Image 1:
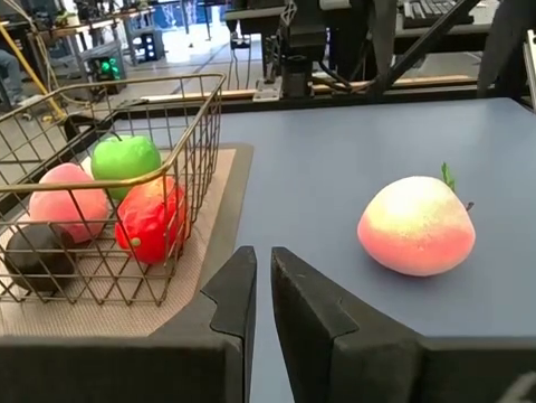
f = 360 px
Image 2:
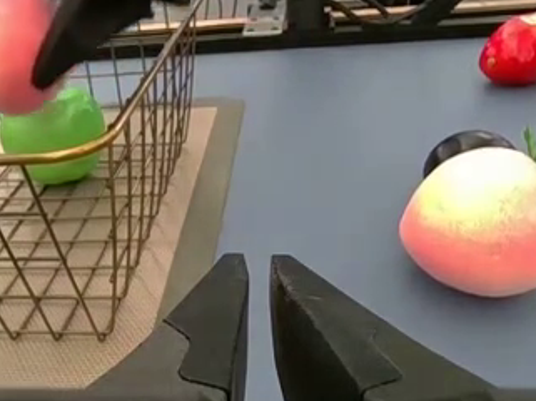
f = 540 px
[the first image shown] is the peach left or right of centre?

right

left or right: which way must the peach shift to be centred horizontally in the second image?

left

